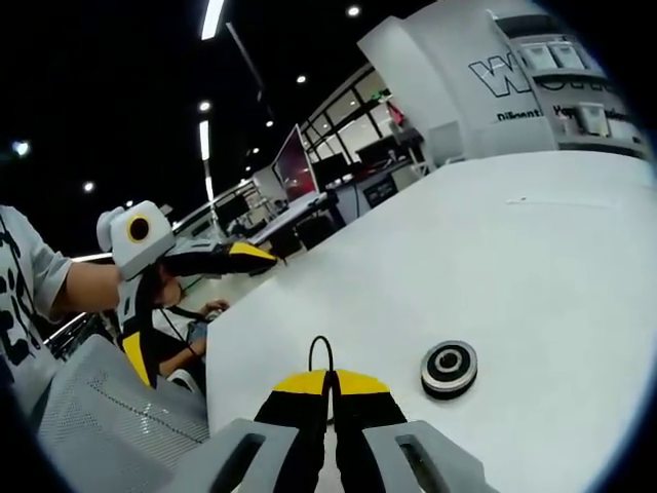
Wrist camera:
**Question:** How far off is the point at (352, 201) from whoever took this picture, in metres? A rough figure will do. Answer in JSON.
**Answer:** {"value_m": 2.06}

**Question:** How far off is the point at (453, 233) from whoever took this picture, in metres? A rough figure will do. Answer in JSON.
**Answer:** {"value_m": 0.31}

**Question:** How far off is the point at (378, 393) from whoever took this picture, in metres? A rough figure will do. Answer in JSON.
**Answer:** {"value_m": 0.08}

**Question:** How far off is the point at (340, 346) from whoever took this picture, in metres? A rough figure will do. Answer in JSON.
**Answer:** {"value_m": 0.22}

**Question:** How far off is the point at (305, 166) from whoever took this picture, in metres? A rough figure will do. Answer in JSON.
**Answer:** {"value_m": 0.62}

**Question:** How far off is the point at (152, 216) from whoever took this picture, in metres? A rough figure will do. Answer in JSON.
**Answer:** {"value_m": 0.17}

